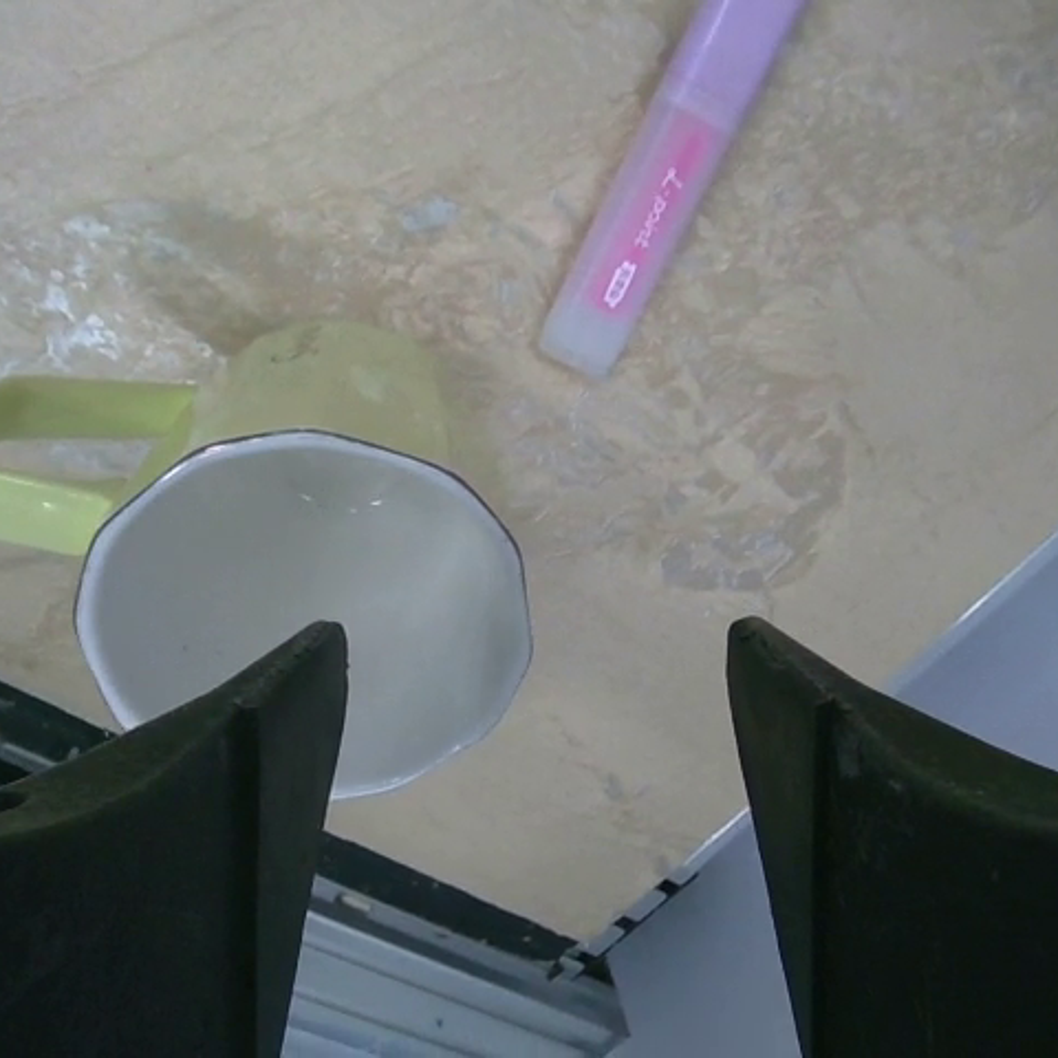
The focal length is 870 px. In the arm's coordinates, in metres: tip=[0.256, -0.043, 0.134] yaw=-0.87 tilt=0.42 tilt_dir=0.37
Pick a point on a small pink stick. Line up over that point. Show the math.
Small pink stick: at (671, 188)
Spot straight below the gripper: (524, 588)
Error right in the picture ≈ 0.052 m
Error up in the picture ≈ 0.058 m
Picture right, in the arm's axes = (cos(yaw), sin(yaw)) = (cos(-0.87), sin(-0.87)) = (0.645, -0.764)
Picture up, in the arm's axes = (-sin(yaw), cos(yaw)) = (0.764, 0.645)
Move = error right × picture right + error up × picture up = 0.052 × (0.645, -0.764) + 0.058 × (0.764, 0.645) = (0.078, -0.002) m
Target = tip + move = (0.256, -0.043) + (0.078, -0.002) = (0.334, -0.045) m
Length of the move = √(0.078² + (-0.002)²) = 0.078 m
Lined up already (within 0.02 m)? 0.078 ≥ 0.02, so no
